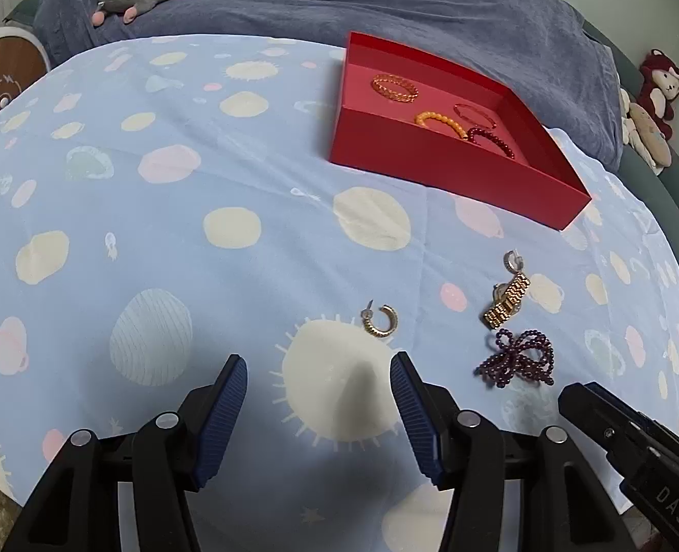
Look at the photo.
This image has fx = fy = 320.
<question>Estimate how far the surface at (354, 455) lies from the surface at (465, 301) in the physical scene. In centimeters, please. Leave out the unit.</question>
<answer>11.1</answer>
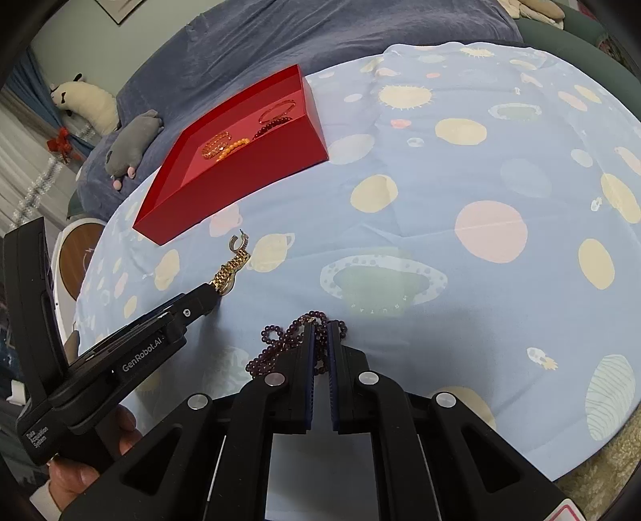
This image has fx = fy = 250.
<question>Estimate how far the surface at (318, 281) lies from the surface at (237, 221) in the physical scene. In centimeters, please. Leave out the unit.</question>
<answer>11.1</answer>
